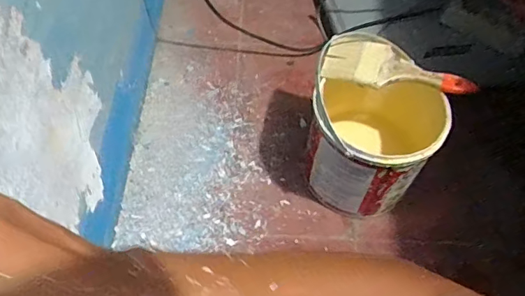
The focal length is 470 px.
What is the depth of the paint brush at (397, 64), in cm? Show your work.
Opposite edges: (320, 70), (477, 86)
Physical size across the view ≈ 22.9 cm
Size in the image = sqrt((477 - 320)^2 + (86 - 70)^2) = 158 px
Depth = focal length * physical size / size in the image = 470 * 22.9 / 158 = 68.1 cm
